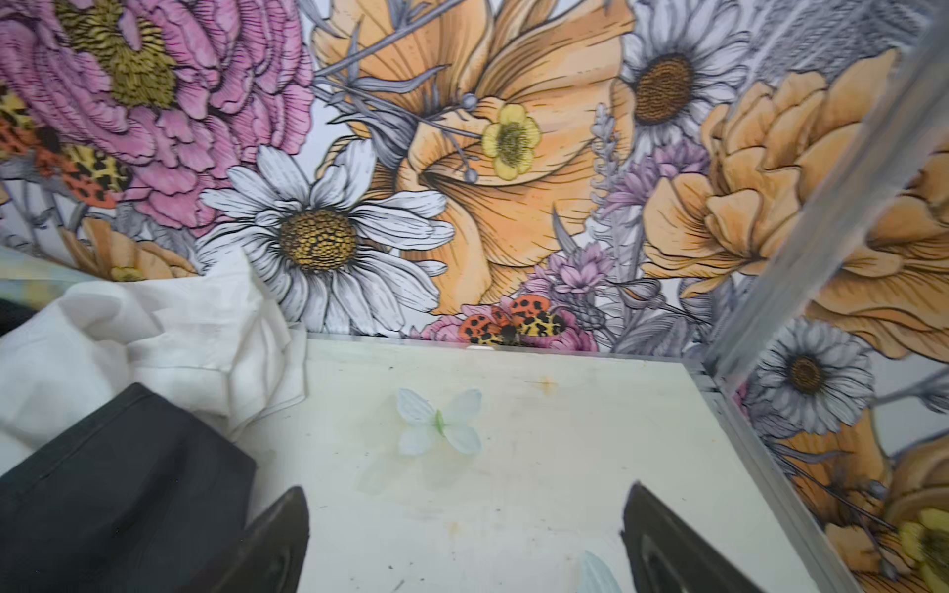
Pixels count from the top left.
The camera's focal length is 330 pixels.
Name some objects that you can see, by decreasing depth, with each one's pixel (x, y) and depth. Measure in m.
- white cloth: [217, 345]; 0.338 m
- black cloth: [139, 494]; 0.229 m

